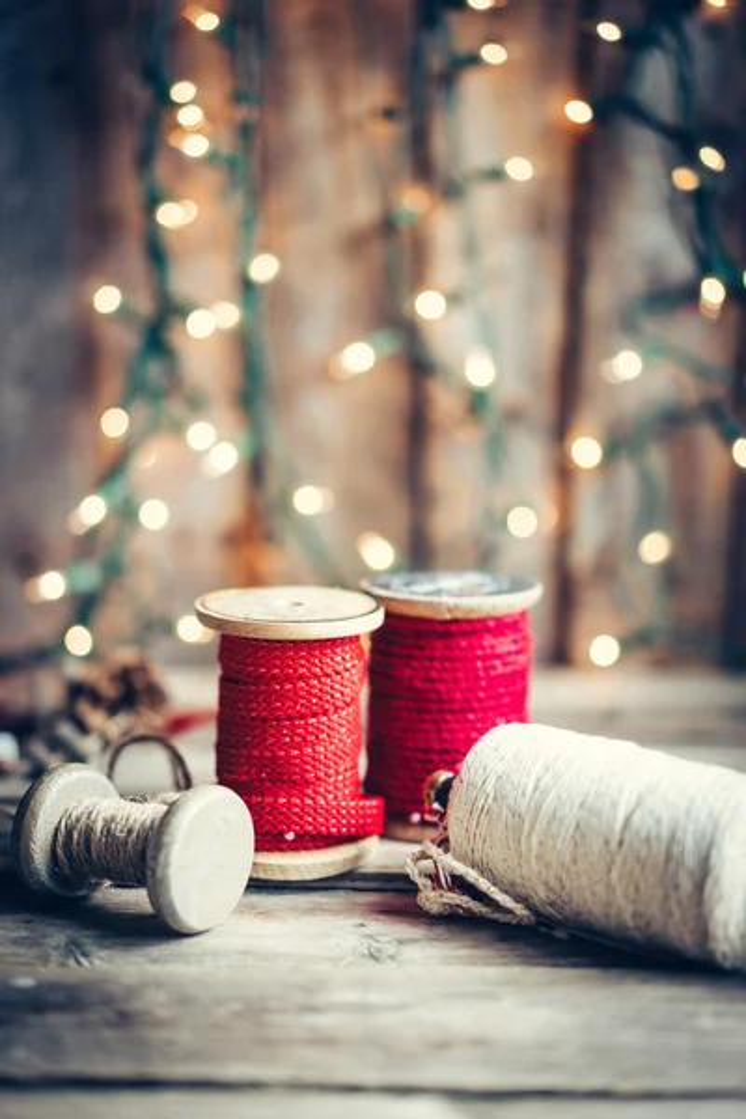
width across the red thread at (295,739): 4 centimetres
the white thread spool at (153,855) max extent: 6 centimetres
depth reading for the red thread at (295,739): 54 centimetres
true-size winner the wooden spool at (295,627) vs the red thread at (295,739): the wooden spool
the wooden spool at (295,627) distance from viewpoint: 53 centimetres
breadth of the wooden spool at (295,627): 5 centimetres
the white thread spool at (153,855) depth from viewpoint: 49 centimetres
